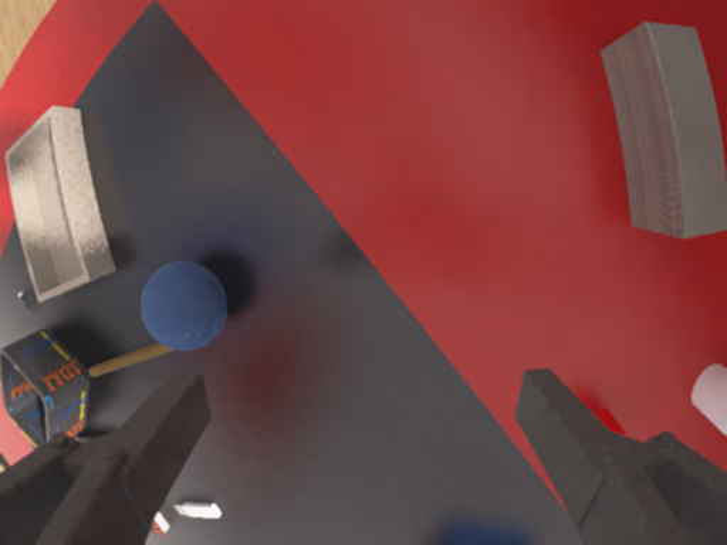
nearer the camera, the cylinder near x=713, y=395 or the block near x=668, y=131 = The block
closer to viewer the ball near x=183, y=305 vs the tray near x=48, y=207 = The ball
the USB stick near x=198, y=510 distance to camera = 255 mm
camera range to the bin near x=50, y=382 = 207 mm
